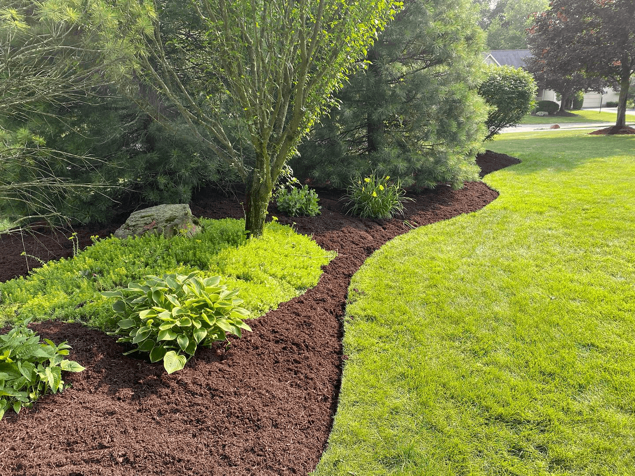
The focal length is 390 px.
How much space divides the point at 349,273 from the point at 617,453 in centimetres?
271

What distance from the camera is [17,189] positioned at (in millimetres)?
4109

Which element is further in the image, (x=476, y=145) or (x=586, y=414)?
(x=476, y=145)

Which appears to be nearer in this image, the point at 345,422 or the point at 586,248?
the point at 345,422

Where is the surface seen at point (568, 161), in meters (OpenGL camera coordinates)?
(6.25, 1.89, -9.73)

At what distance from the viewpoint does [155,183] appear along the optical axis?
19.0 ft

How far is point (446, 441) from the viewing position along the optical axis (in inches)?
94.3

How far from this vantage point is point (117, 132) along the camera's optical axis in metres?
5.28

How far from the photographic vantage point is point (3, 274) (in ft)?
14.3

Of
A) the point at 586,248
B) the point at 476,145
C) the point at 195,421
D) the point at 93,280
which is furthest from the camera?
the point at 476,145

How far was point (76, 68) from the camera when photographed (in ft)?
12.2

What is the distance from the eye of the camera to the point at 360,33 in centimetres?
409

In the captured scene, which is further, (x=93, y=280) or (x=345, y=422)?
(x=93, y=280)

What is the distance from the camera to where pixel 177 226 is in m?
4.79

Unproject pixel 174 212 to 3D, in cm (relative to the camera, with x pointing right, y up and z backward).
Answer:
(-181, 32, -494)

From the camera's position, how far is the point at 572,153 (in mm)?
11016

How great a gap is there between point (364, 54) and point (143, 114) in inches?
135

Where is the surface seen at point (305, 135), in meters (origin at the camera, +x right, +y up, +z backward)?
(-0.18, 1.53, -5.79)

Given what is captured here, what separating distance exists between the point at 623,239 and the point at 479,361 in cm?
342

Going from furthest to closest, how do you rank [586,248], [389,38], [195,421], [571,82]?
[571,82] → [389,38] → [586,248] → [195,421]

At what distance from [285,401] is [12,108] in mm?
3392

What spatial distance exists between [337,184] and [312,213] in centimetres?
99

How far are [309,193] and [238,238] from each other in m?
1.87
